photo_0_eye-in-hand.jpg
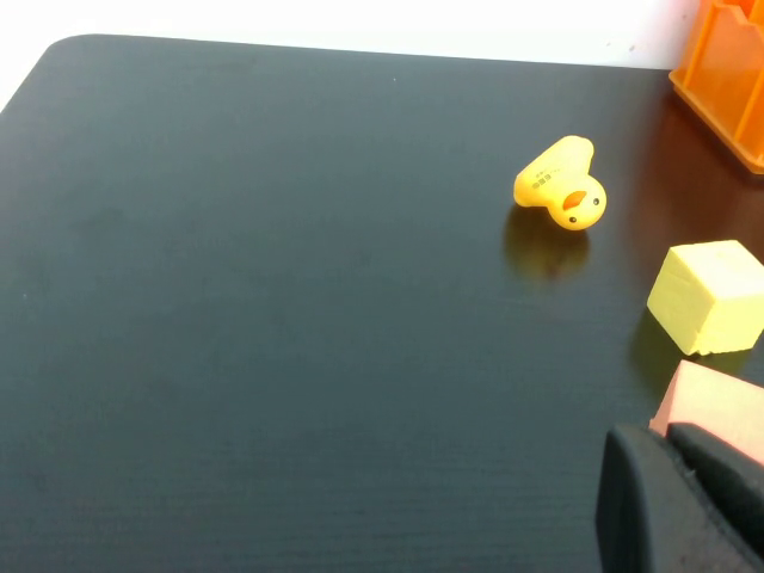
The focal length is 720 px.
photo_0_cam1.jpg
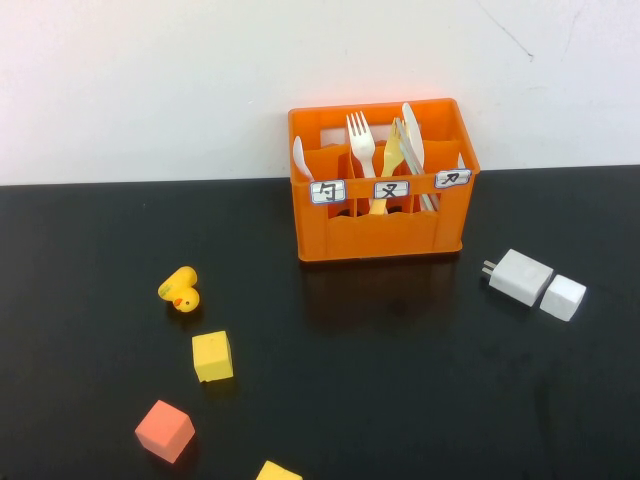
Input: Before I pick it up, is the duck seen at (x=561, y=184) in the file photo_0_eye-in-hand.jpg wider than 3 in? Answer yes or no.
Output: no
